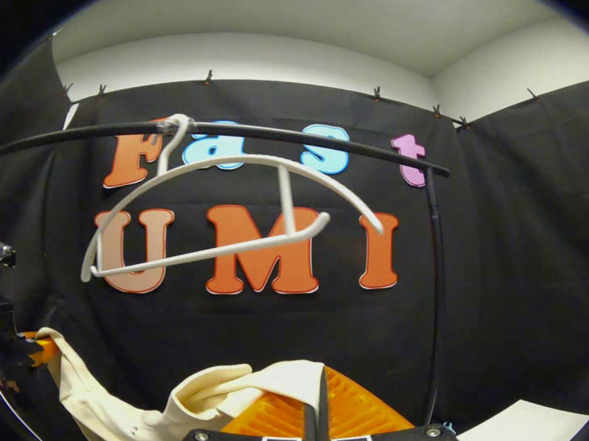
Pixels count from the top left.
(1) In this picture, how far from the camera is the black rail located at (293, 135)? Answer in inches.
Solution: 13.0
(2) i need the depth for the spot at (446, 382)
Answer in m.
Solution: 0.859
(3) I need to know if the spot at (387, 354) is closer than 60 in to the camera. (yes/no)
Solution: Yes
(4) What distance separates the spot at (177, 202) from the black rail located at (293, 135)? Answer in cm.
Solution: 65.5
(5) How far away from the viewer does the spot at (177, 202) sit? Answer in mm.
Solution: 842
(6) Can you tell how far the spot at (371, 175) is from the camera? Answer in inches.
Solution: 41.0
